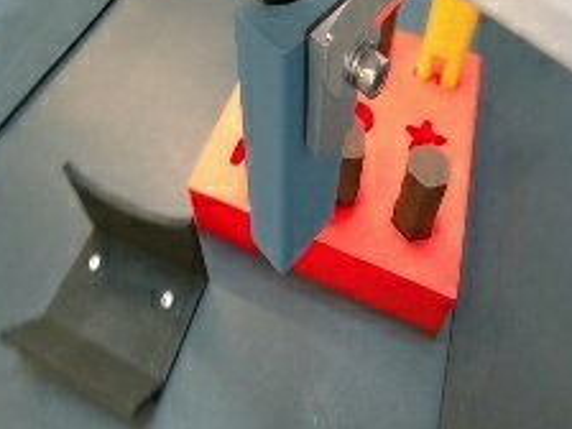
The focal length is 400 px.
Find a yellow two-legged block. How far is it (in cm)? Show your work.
Position in the image: (445, 29)
Edge pixels: (424, 31), (469, 42)
Size in the image = √((469 − 424)² + (42 − 31)²) = 46 px
Real size ≈ 4.1 cm
Distance from the camera = focal length × real size / size in the image = 400 × 4.1 / 46 = 35.7 cm
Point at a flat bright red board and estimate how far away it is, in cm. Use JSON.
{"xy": [351, 269], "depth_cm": 32.5}
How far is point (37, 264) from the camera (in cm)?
36.8
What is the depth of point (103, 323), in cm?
33.4
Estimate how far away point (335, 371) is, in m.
0.32
